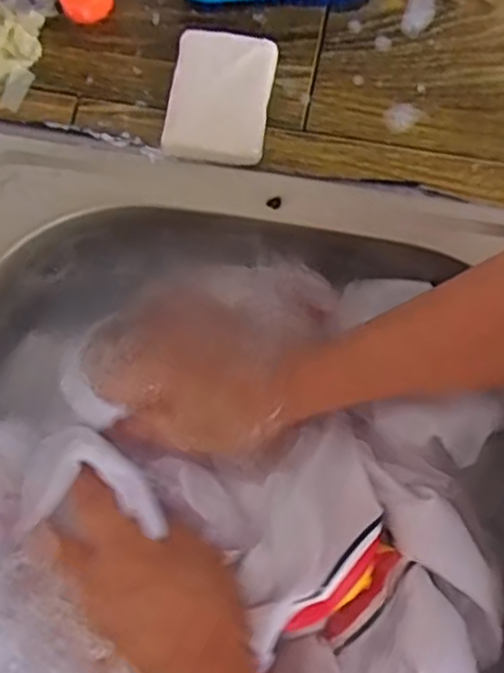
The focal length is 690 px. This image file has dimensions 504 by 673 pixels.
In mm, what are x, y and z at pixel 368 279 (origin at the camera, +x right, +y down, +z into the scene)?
(74, -35, 435)

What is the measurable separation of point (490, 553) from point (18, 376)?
0.973 ft

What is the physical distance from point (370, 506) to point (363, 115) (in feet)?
0.77

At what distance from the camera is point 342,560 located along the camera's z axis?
35.9 centimetres

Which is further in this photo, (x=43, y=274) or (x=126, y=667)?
(x=43, y=274)

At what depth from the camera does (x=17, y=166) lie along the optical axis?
433 mm

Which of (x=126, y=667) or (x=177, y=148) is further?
(x=177, y=148)

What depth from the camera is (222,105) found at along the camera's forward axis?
1.391 ft

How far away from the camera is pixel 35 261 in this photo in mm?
432

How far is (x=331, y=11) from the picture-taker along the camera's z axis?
45.3 centimetres

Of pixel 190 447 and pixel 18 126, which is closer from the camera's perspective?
pixel 190 447

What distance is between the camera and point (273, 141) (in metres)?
0.43

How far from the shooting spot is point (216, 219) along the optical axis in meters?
0.42

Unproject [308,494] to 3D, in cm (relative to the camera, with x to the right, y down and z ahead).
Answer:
(3.2, 9.0, 38.7)

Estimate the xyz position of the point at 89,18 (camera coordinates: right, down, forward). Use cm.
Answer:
(-10.0, -19.7, 46.4)

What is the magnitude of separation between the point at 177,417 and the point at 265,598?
0.11m

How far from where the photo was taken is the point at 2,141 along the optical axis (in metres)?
0.44

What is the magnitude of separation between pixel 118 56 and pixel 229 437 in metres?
0.25

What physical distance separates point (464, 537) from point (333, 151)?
23.8cm

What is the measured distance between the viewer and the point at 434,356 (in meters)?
0.35

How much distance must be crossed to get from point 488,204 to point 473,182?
0.02 m
